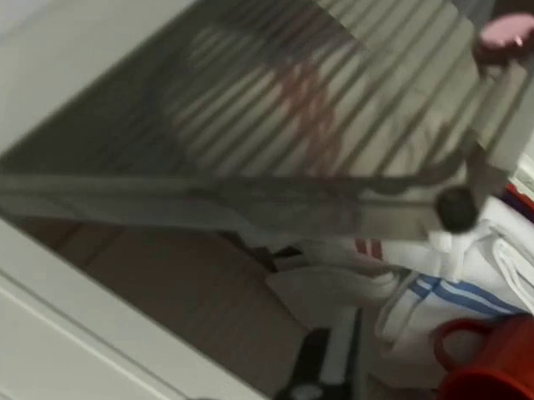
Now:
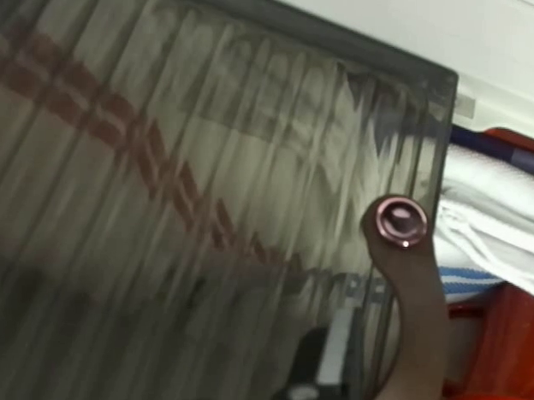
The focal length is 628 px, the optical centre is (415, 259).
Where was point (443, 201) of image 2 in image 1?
[501, 240]
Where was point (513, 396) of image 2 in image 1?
[502, 375]
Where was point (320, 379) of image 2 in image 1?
on the gripper
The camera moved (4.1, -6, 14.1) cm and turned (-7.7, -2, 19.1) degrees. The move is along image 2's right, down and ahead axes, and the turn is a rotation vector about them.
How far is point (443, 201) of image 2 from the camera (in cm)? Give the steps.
Same point in image 1: (501, 240)
Lens distortion: small
Without the rotation = (501, 240) rotated by (7.7, 2, -19.1) degrees = (499, 124)
Shift in y = 124 - 201 = -77 px
Pixels from centre = 124 - 259 = -135 px
Depth = (focal length * move down - pixels from centre * move ahead) / shift = (628 * (-6) - (-135) * 14.1) / (-77) = (-3768 - (-1903.5)) / (-77) = -1864.5 / (-77) = 24.2 cm
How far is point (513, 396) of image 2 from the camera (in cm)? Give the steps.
Same point in image 1: (502, 375)
Lens distortion: small
Without the rotation = (502, 375) rotated by (7.7, 2, -19.1) degrees = (542, 253)
Shift in y = 253 - 396 = -143 px
Pixels from centre = 253 - 259 = -6 px
Depth = (focal length * move down - pixels from centre * move ahead) / shift = (628 * (-6) - (-6) * 14.1) / (-143) = (-3768 - (-84.6)) / (-143) = -3683.4 / (-143) = 25.8 cm
